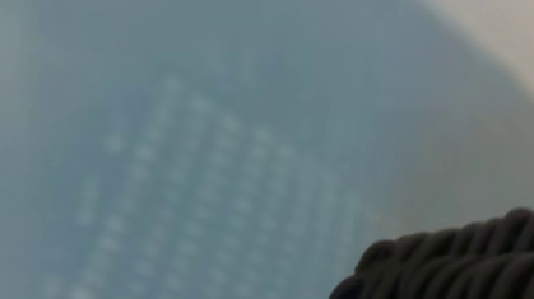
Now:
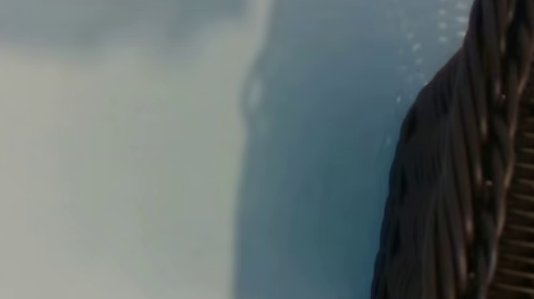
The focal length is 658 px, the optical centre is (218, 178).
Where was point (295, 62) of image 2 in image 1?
[221, 25]
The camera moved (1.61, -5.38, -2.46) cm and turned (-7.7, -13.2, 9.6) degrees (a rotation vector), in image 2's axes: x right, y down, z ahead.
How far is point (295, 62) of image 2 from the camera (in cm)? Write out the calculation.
In image 1: (221, 25)
Lens distortion: small
With the camera's turn undone = (221, 25) rotated by (7.7, 13.2, -9.6) degrees = (343, -88)
Disparity in y = -88 - 62 = -150 px
Pixels from centre = -88 - 178 = -266 px
Depth = (focal length * move down - pixels from centre * move ahead) / disparity = (658 * (-5.38) - (-266) * (-2.46)) / (-150) = (-3540.04 - 654.36) / (-150) = -4194.4 / (-150) = 28.0 cm
